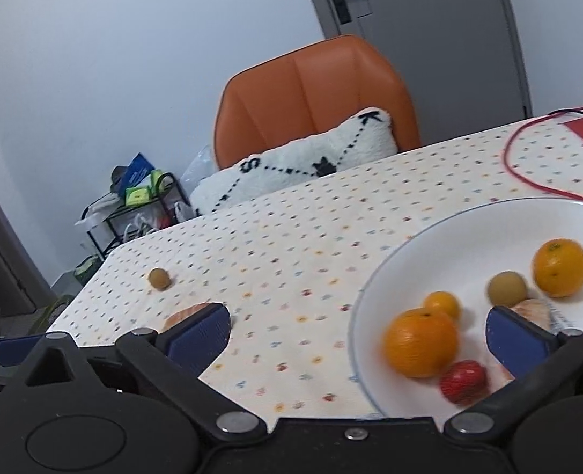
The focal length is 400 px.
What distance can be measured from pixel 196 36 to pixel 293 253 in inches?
67.56

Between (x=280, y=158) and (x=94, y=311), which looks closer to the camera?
(x=94, y=311)

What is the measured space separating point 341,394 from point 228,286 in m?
0.198

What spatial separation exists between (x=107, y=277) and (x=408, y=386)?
1.639 ft

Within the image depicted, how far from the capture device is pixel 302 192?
0.542 metres

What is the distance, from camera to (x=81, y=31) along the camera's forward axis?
5.829 ft

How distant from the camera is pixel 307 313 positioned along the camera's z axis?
1.060ft

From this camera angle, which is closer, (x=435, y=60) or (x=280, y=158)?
(x=280, y=158)

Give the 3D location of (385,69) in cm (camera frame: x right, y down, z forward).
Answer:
(20.4, -37.6, 82.5)

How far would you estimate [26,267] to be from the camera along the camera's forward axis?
2.460m

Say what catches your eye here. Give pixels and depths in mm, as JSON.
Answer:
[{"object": "green-brown round fruit", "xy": [506, 287], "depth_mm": 221}, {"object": "strawberry", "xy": [463, 380], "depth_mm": 181}]

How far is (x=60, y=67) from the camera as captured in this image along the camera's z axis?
74.78 inches

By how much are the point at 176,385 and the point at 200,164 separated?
180.9 centimetres

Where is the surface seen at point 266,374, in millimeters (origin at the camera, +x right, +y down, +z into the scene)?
(-20, 99, 280)

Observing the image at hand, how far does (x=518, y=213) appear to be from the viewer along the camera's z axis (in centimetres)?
26.1

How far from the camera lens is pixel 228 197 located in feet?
2.841

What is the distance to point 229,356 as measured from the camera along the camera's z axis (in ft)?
1.030
